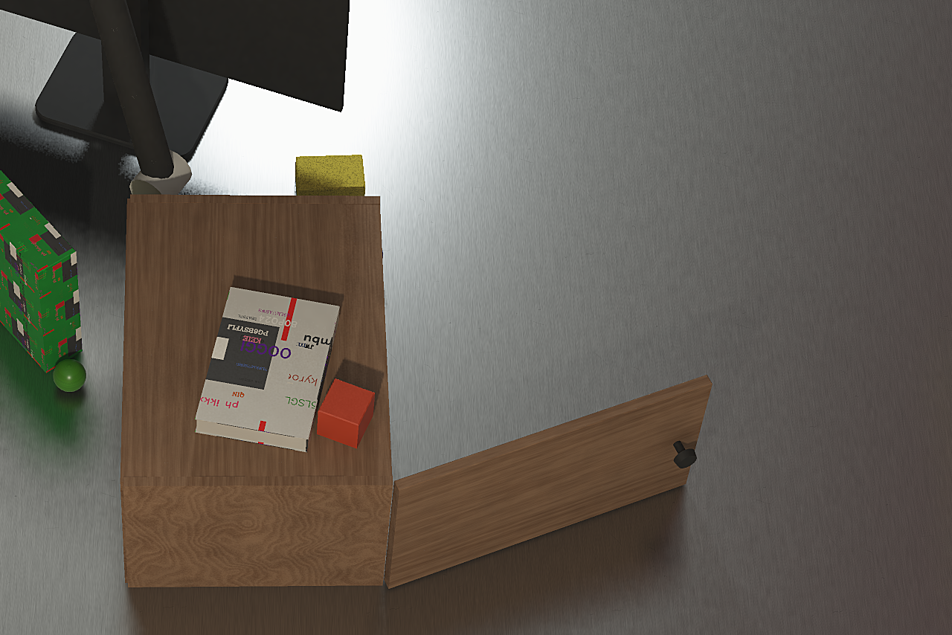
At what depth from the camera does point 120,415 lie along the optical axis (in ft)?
10.787

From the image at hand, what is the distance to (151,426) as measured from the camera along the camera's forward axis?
302.2 centimetres

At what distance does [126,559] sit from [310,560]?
0.690 feet

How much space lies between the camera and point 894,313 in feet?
11.393

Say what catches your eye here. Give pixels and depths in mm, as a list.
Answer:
- monitor [193, 60]: 3480 mm
- book [268, 369]: 3046 mm

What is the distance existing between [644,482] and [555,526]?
0.387ft

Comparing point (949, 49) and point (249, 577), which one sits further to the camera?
point (949, 49)

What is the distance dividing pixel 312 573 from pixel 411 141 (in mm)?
686

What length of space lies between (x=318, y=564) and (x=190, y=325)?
1.026 feet

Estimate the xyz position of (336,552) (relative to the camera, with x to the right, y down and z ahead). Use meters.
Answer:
(-0.159, 0.268, 3.112)

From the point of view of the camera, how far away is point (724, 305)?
345.9 centimetres

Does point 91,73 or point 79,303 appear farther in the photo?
point 91,73

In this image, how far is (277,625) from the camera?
10.289ft

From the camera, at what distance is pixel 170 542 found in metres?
3.074

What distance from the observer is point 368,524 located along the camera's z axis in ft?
10.061

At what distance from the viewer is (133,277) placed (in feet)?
10.300

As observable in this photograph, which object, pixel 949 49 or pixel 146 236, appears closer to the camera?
pixel 146 236

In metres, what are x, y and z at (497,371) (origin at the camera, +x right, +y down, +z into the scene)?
(0.026, 0.067, 3.370)
